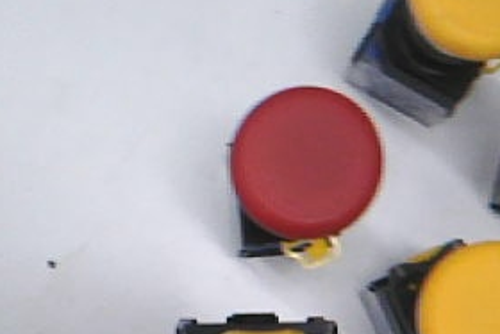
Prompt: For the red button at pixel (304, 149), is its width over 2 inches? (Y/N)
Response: N

